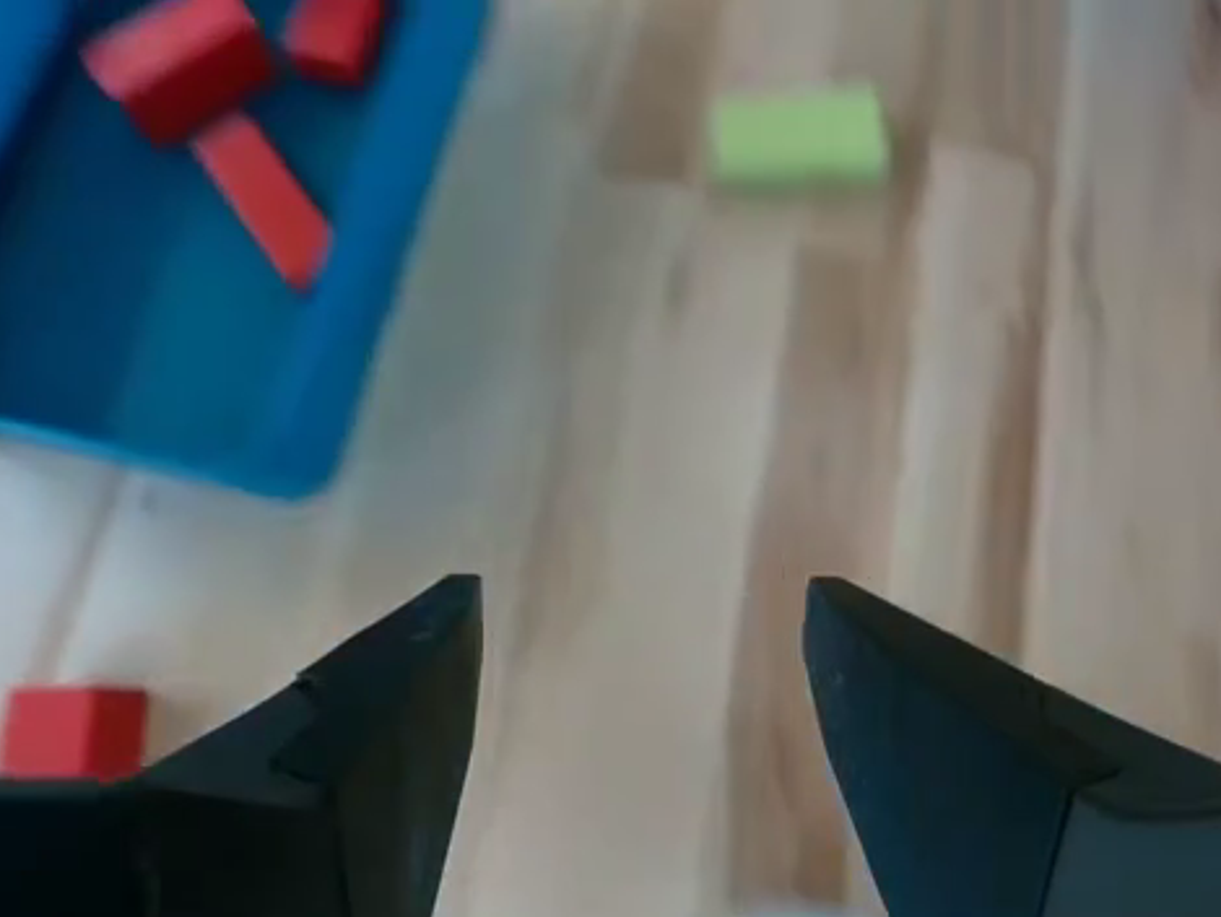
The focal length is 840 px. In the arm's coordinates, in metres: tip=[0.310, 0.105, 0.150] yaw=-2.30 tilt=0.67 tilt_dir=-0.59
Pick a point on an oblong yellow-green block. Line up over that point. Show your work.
Oblong yellow-green block: pixel (793, 138)
Going straight down, the gripper lands at: (675, 693)
Error right in the picture ≈ 0.051 m
Error up in the picture ≈ 0.194 m
Picture right, in the arm's axes = (cos(yaw), sin(yaw)) = (cos(-2.30), sin(-2.30)) = (-0.666, -0.746)
Picture up, in the arm's axes = (-sin(yaw), cos(yaw)) = (0.746, -0.666)
Move = error right × picture right + error up × picture up = 0.051 × (-0.666, -0.746) + 0.194 × (0.746, -0.666) = (0.111, -0.167) m
Goal = tip + move = (0.310, 0.105) + (0.111, -0.167) = (0.421, -0.062) m
Length of the move = √(0.111² + (-0.167)²) = 0.201 m
Lined up already (within 0.02 m)? 0.201 ≥ 0.02, so no
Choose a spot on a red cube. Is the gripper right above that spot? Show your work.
Red cube: pixel (71, 723)
Going straight down, the gripper lands at: (675, 693)
Error right in the picture ≈ -0.179 m
Error up in the picture ≈ -0.008 m
Picture right, in the arm's axes = (cos(yaw), sin(yaw)) = (cos(-2.30), sin(-2.30)) = (-0.666, -0.746)
Picture up, in the arm's axes = (-sin(yaw), cos(yaw)) = (0.746, -0.666)
Move = error right × picture right + error up × picture up = -0.179 × (-0.666, -0.746) + (-0.008) × (0.746, -0.666) = (0.113, 0.139) m
Goal = tip + move = (0.310, 0.105) + (0.113, 0.139) = (0.423, 0.244) m
Length of the move = √(0.113² + 0.139²) = 0.179 m
Lined up (within 0.02 m)? 0.179 ≥ 0.02, so no
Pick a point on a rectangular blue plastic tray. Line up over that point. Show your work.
Rectangular blue plastic tray: pixel (14, 281)
Going straight down, the gripper lands at: (675, 693)
Error right in the picture ≈ -0.251 m
Error up in the picture ≈ 0.159 m
Picture right, in the arm's axes = (cos(yaw), sin(yaw)) = (cos(-2.30), sin(-2.30)) = (-0.666, -0.746)
Picture up, in the arm's axes = (-sin(yaw), cos(yaw)) = (0.746, -0.666)
Move = error right × picture right + error up × picture up = -0.251 × (-0.666, -0.746) + 0.159 × (0.746, -0.666) = (0.286, 0.081) m
Goal = tip + move = (0.310, 0.105) + (0.286, 0.081) = (0.596, 0.186) m
Length of the move = √(0.286² + 0.081²) = 0.297 m
Lined up already (within 0.02 m)? 0.297 ≥ 0.02, so no
